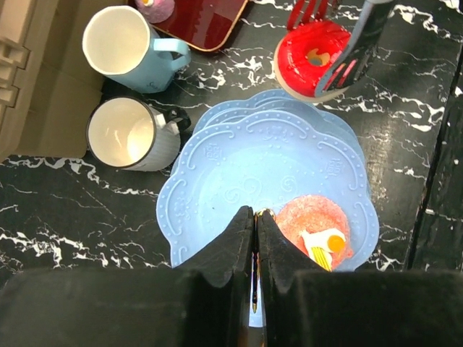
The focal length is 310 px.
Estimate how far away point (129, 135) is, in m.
0.37
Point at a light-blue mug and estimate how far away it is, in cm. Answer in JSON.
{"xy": [128, 54], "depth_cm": 36.1}
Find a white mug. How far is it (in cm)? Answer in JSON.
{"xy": [132, 136], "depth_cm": 37.4}
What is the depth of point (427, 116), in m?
0.43
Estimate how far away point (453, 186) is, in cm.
42.2
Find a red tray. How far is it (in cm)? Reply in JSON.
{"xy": [202, 21], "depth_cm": 46.1}
